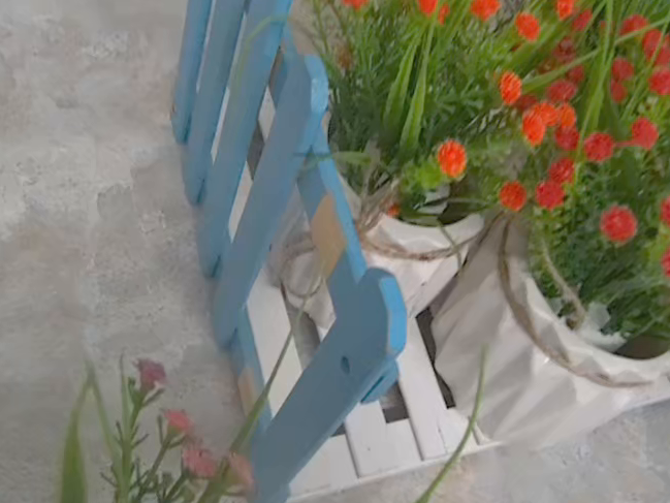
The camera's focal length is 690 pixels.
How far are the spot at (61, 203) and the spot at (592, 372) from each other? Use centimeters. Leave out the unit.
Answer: 25.2
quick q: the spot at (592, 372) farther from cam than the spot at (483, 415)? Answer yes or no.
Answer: no
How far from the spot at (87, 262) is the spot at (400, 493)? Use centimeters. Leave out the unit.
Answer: 17.5
